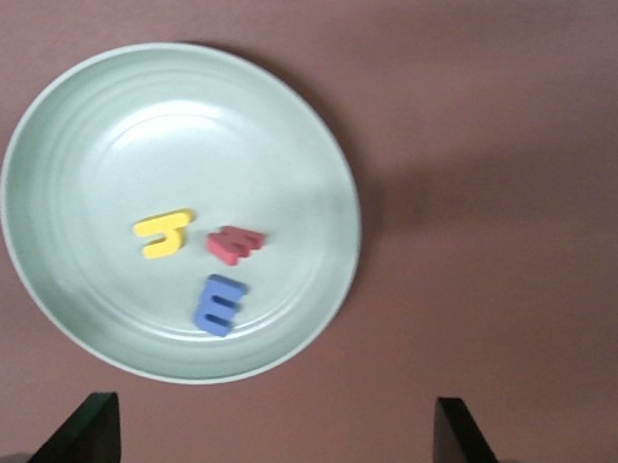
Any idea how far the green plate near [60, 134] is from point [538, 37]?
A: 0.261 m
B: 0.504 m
A: 0.261 m
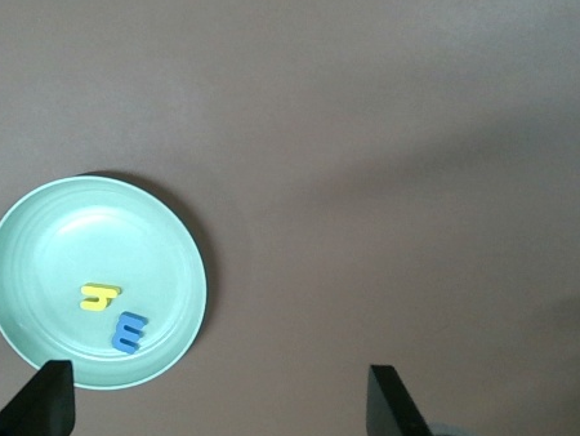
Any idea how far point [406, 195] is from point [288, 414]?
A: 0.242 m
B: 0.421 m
A: 0.242 m
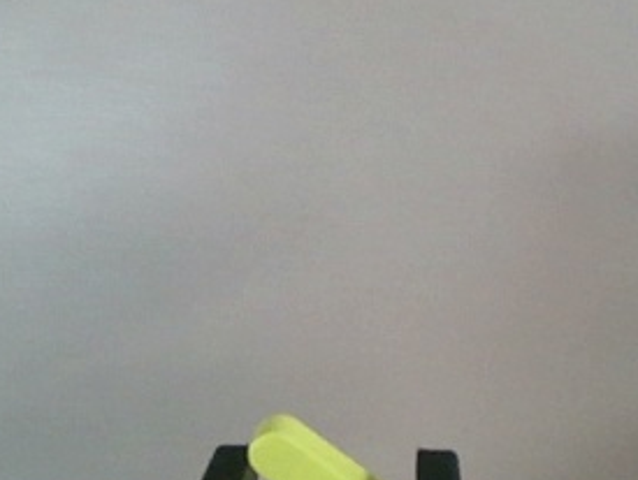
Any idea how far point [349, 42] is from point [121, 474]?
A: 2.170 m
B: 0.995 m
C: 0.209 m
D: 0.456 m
C: 0.209 m
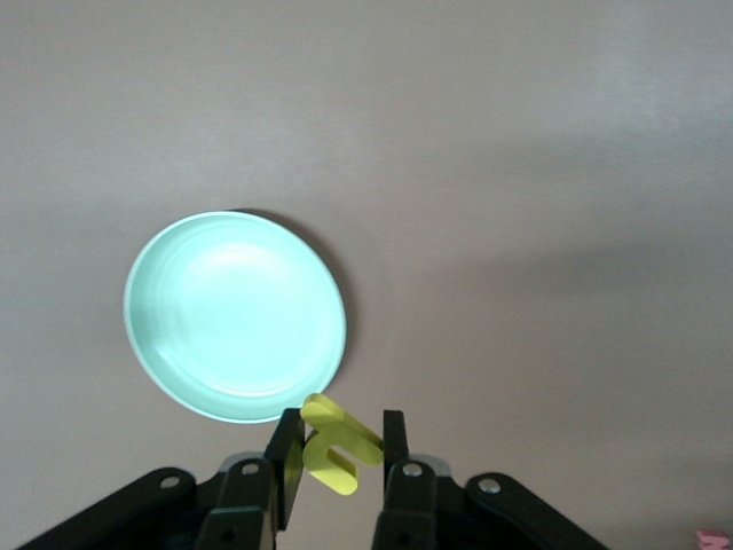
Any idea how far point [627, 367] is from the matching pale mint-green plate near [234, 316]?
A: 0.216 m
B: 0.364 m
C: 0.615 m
B: 0.364 m
